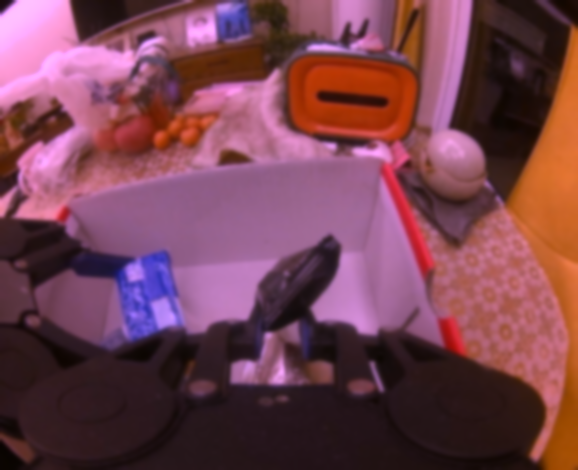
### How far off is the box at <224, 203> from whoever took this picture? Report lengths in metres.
0.202 metres

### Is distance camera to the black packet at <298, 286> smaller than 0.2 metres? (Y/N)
Y

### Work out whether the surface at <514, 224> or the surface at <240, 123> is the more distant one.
the surface at <240, 123>

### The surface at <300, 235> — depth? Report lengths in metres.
0.235 metres

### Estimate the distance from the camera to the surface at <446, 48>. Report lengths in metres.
0.831 metres

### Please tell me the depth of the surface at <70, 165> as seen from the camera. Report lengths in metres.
0.385 metres

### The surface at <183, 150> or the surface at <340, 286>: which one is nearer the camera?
the surface at <340, 286>

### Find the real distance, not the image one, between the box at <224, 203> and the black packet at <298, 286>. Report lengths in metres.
0.113 metres

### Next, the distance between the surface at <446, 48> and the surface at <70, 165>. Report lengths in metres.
1.490 metres

